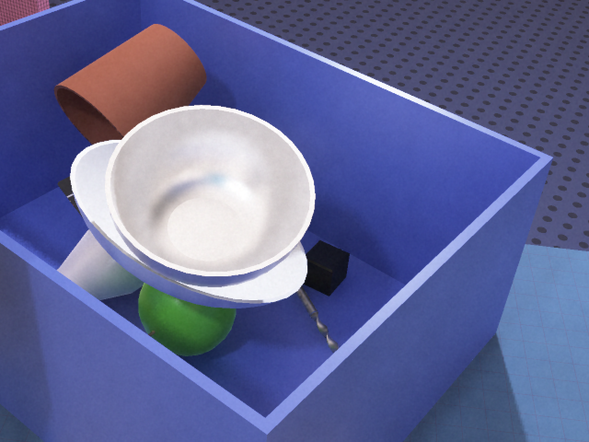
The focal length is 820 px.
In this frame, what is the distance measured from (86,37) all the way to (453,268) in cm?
39.9

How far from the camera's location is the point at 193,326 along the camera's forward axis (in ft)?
1.861

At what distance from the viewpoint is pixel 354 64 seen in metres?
2.399

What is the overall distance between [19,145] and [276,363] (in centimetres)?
29.1

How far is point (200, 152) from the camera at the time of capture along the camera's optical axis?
54.6 centimetres

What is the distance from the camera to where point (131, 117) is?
0.606 meters

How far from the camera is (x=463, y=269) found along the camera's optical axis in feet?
1.624

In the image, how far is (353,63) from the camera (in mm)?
2407

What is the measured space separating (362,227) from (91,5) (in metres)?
0.295

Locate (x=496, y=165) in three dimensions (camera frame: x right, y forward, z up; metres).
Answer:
(0.142, 0.575, 0.039)

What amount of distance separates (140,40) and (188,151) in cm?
13.9

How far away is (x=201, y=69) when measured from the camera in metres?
0.648

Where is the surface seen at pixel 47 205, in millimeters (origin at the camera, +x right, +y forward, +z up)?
(-221, 735, 14)

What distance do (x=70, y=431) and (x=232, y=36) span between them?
1.127 ft

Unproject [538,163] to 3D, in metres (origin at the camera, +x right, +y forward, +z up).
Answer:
(0.162, 0.544, 0.038)

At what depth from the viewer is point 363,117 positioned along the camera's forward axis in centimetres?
63.2

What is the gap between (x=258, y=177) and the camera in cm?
54.6

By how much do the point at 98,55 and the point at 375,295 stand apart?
0.320m
